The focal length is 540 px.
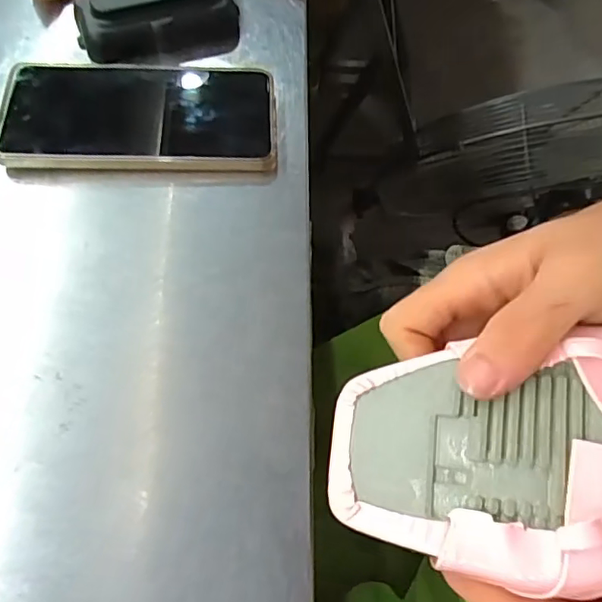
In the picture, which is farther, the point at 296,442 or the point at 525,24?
the point at 525,24

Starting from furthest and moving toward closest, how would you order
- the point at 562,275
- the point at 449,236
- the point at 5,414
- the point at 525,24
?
1. the point at 525,24
2. the point at 449,236
3. the point at 5,414
4. the point at 562,275

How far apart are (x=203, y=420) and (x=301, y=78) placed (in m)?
0.235

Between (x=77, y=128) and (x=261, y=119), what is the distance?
0.109 meters

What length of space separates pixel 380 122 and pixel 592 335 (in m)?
1.164

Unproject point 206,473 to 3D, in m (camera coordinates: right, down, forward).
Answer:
(-0.044, 0.081, 0.250)

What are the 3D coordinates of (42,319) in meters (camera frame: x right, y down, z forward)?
(-0.133, 0.010, 0.272)

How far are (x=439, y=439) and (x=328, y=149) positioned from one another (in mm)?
1154

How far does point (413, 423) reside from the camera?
210 millimetres

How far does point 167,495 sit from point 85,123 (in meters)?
0.217

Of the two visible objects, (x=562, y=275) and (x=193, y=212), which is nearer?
(x=562, y=275)

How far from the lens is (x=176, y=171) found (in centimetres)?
31.8

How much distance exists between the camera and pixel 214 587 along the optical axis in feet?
0.754

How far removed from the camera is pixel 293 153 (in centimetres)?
32.9

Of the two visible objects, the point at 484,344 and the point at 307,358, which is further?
the point at 307,358

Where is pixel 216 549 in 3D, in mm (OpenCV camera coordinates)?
(-37, 110, 236)

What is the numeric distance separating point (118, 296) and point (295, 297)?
94mm

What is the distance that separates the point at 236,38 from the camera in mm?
376

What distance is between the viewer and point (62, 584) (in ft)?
0.741

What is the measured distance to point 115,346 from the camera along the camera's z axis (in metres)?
0.270

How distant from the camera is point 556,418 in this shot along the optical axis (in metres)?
0.195

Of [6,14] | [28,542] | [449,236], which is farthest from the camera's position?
[449,236]

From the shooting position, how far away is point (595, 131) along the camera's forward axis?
2.309 feet
